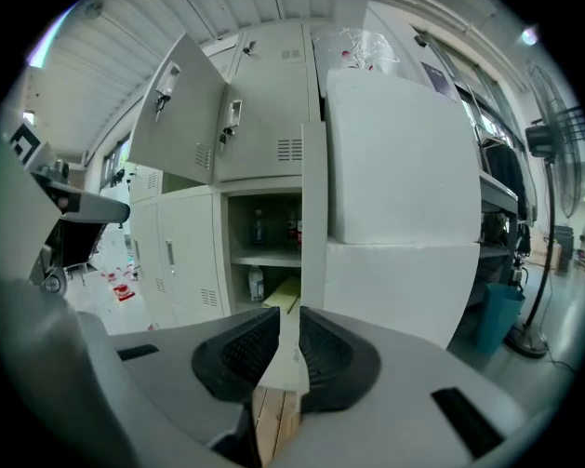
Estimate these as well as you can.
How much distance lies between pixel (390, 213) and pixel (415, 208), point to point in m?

0.073

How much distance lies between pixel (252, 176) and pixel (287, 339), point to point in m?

0.514

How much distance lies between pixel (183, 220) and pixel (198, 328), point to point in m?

0.481

